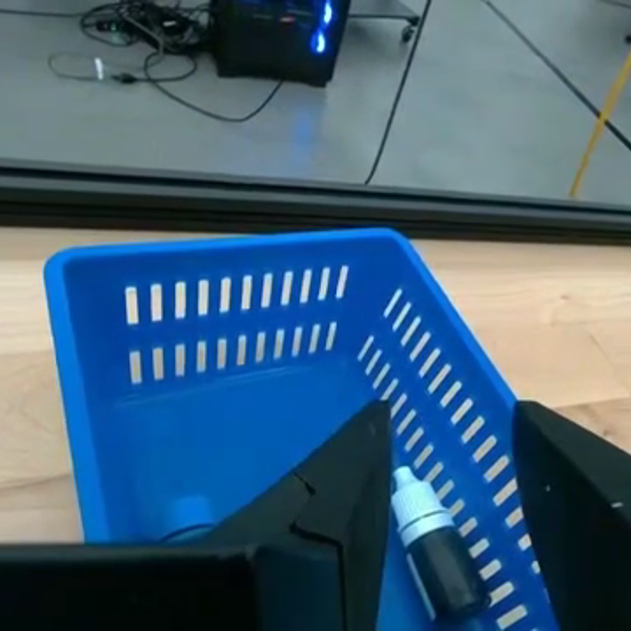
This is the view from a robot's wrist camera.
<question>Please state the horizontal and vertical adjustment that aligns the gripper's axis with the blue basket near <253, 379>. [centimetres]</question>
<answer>Move 6.4 cm left and 3.7 cm down.</answer>
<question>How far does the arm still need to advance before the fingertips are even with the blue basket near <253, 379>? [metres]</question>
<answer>Approximately 0.094 m.</answer>
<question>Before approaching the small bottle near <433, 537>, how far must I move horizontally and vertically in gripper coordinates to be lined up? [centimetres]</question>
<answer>Shift 0.1 cm right and 6.5 cm down.</answer>
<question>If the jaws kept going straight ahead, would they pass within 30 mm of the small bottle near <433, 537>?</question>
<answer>No.</answer>
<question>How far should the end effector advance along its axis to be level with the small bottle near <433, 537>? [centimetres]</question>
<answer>Roughly 4.3 cm.</answer>
